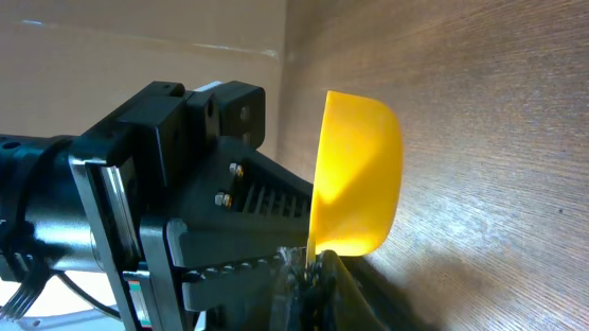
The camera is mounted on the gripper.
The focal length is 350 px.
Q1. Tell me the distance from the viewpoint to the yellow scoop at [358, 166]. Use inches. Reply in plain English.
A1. In camera coordinates, the yellow scoop at [358, 166] has a depth of 4.1 inches.

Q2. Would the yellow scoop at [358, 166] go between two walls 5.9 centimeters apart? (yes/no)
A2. Yes.

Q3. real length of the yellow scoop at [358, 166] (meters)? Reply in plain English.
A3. The overall length of the yellow scoop at [358, 166] works out to 0.051 meters.

